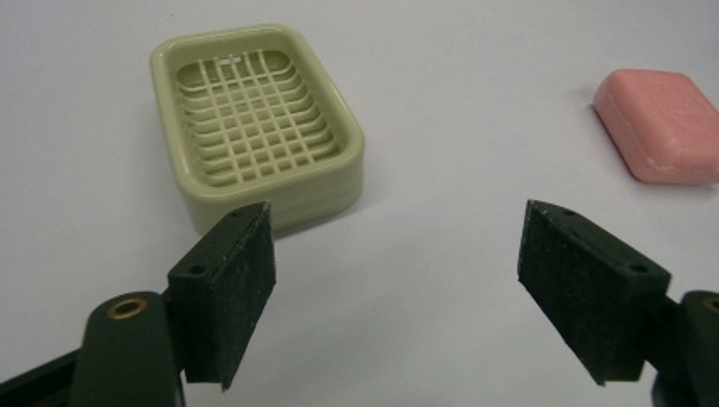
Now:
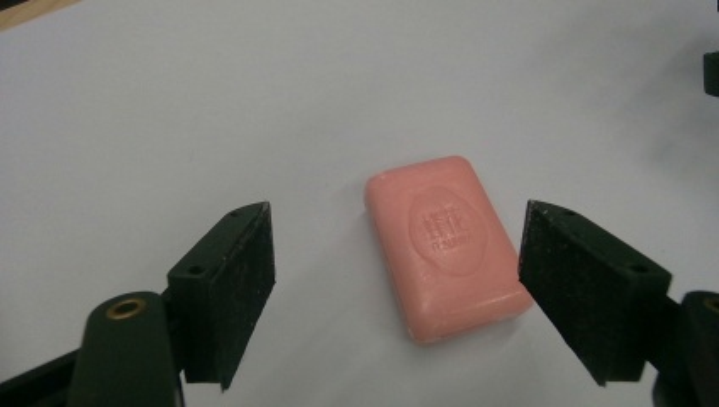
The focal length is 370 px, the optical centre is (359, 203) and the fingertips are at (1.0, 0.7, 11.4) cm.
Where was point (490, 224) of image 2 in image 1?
[715, 112]
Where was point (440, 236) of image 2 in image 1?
[678, 109]
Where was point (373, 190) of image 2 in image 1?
[619, 77]
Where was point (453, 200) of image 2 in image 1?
[684, 94]
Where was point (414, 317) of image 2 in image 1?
[659, 148]
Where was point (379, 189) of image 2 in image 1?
[624, 76]
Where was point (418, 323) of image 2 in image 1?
[662, 151]
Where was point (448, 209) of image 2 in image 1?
[681, 97]
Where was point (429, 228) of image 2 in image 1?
[669, 103]
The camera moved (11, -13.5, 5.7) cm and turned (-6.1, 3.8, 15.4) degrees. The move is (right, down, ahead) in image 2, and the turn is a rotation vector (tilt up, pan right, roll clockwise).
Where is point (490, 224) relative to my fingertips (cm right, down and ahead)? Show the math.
Same point in image 1: (715, 112)
Lens distortion: small
Corrected for the turn = (715, 112) rotated by (6.1, -3.8, -15.4) degrees = (644, -12)
Parallax in y = -12 - 224 = -236 px
Pixels from centre = -12 - 203 = -215 px
Depth = (focal length * move down - pixels from centre * move ahead) / parallax = (370 * (-13.5) - (-215) * 5.7) / (-236) = (-4995 - (-1225.5)) / (-236) = -3769.5 / (-236) = 16.0 cm
Right of the camera = (x - centre x) * depth / focal length = (490 - 359) * 16.0 / 370 = 5.7 cm
Down from the camera = (y - centre y) * depth / focal length = (224 - 203) * 16.0 / 370 = 0.9 cm
From the fingertips = (right, down, depth) - fingertips = (5.7, 0.9, 16.0) - (1.0, 0.7, 11.4) = (4.7, 0.2, 4.6) cm
Between the fingers? no
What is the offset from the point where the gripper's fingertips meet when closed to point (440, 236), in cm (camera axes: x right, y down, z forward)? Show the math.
Same point in image 1: (678, 109)
Lens distortion: small
Corrected for the turn = (678, 109) rotated by (6.1, -3.8, -15.4) degrees = (610, -7)
Parallax in y = -7 - 236 = -243 px
Pixels from centre = -7 - 203 = -210 px
Depth = (focal length * move down - pixels from centre * move ahead) / parallax = (370 * (-13.5) - (-210) * 5.7) / (-243) = (-4995 - (-1197)) / (-243) = -3798 / (-243) = 15.6 cm
Right of the camera = (x - centre x) * depth / focal length = (440 - 359) * 15.6 / 370 = 3.4 cm
Down from the camera = (y - centre y) * depth / focal length = (236 - 203) * 15.6 / 370 = 1.4 cm
From the fingertips = (right, down, depth) - fingertips = (3.4, 1.4, 15.6) - (1.0, 0.7, 11.4) = (2.4, 0.7, 4.2) cm
Between the fingers? no
